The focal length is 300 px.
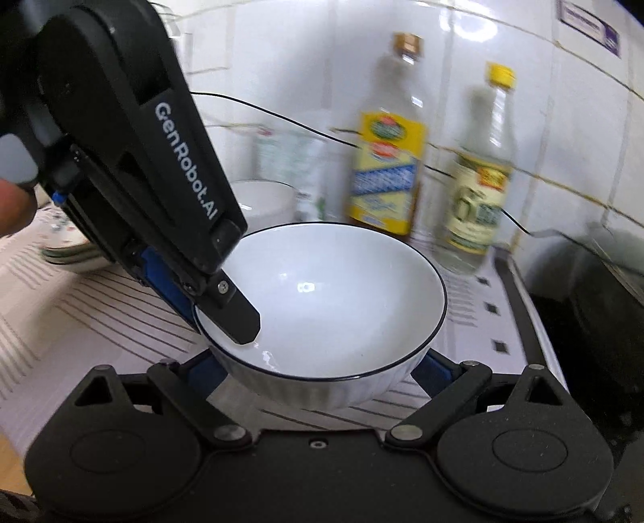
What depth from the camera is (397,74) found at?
267 millimetres

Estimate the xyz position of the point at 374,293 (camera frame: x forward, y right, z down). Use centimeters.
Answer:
(15.4, 2.9, 0.8)

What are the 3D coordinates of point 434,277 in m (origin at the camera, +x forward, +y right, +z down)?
(0.128, 0.052, 0.000)

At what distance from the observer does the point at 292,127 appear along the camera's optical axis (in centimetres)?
35.7

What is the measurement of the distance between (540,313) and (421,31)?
1.305 ft

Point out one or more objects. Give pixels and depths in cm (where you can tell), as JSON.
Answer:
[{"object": "yellow-labelled bottle", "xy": [387, 161], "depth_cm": 30.2}, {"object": "clear bottle", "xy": [479, 189]}]

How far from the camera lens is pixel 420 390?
199 mm

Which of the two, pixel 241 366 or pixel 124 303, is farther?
pixel 124 303

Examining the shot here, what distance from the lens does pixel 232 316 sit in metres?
0.127

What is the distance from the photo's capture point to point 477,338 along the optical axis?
246 mm

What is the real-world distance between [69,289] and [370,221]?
1.198 feet

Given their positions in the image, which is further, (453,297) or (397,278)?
(453,297)

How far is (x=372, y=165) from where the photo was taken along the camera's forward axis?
0.315 meters

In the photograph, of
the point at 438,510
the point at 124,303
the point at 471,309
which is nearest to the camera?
the point at 438,510

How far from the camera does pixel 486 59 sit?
259 millimetres

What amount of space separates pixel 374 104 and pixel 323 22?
0.507ft

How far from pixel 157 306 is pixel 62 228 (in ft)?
0.775

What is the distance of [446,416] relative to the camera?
6.0 cm
